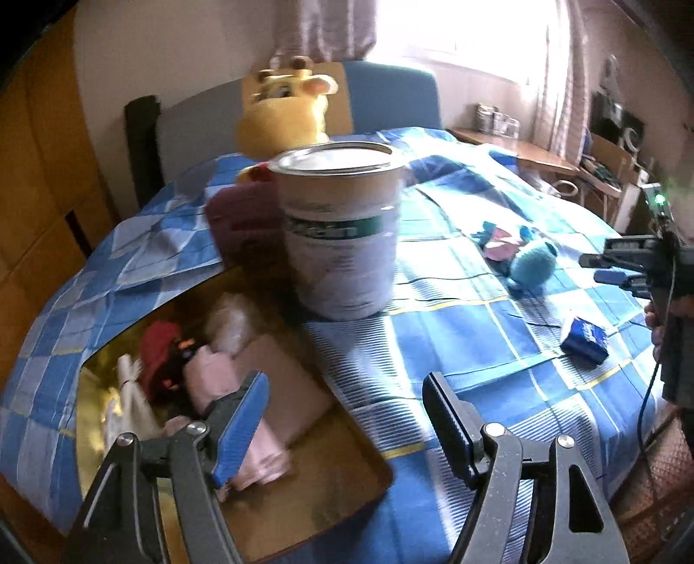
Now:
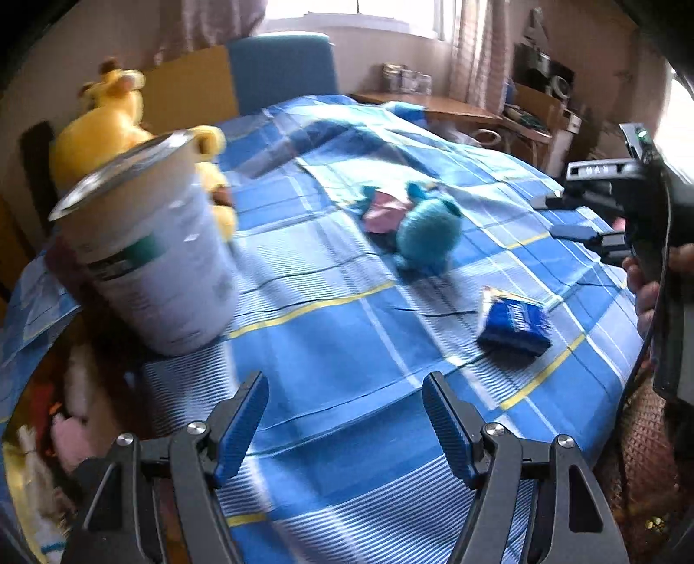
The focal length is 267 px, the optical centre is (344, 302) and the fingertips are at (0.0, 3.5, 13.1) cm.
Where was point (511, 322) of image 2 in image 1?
[584, 334]
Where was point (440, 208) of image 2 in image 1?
[545, 248]
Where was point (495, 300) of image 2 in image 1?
[575, 318]
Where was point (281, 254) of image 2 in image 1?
[423, 261]
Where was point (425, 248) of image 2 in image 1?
[531, 276]
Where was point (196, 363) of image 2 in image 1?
[360, 328]
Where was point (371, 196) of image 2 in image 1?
[490, 230]
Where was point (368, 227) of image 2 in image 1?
[487, 254]
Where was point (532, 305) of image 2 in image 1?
[598, 327]
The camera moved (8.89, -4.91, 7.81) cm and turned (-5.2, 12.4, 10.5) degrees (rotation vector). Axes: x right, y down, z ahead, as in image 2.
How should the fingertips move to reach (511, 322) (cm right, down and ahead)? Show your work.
In image 1: (584, 334)
Lens distortion: too large to triangulate
Estimated depth ≈ 19.4 cm
Right of the camera ≈ 14.3 cm
Down from the camera ≈ 1.7 cm
Offset = (right, down, depth) - fingertips = (14.3, 1.7, 19.4) - (0.0, 3.5, 13.1) = (14.3, -1.8, 6.3) cm
Between the fingers? no
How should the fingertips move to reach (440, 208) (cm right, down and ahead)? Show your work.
In image 1: (545, 248)
Lens distortion: too large to triangulate
Estimated depth ≈ 23.8 cm
Right of the camera ≈ 9.5 cm
Down from the camera ≈ -9.3 cm
Offset = (right, down, depth) - fingertips = (9.5, -9.3, 23.8) - (0.0, 3.5, 13.1) = (9.5, -12.8, 10.7) cm
Between the fingers? no
